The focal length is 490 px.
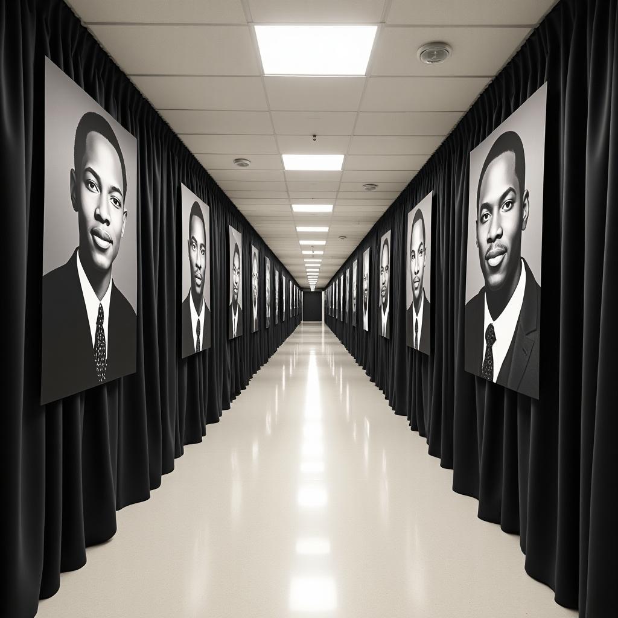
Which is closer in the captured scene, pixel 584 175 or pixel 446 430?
pixel 584 175

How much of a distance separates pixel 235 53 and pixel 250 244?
6.68 meters

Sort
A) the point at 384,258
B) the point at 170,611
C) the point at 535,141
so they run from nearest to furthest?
the point at 170,611
the point at 535,141
the point at 384,258

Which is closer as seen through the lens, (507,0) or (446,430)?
(507,0)

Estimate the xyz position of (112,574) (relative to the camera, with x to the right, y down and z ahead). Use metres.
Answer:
(-1.05, 1.41, 2.61)

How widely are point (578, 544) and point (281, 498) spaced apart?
201 centimetres

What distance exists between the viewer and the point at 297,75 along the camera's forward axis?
3.36 m

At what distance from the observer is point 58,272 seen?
8.07 ft

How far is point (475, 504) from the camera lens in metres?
3.64

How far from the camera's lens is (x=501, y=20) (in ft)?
8.88

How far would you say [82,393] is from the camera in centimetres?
281

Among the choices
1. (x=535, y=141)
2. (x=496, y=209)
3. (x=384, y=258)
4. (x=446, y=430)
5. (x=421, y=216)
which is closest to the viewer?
(x=535, y=141)

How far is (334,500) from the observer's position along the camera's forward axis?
3621 millimetres

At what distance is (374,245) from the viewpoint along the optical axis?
9.85m

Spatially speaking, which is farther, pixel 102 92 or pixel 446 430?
pixel 446 430

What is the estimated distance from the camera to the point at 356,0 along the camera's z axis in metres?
2.55

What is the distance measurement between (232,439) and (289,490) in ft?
5.43

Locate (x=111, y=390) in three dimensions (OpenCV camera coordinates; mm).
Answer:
(-1292, 535, 3207)

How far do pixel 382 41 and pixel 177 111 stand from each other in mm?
1927

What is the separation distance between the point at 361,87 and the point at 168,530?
130 inches

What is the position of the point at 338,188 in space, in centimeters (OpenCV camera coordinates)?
(40, -163, 663)

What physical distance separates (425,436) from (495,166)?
3291 millimetres

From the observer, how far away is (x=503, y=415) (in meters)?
3.35
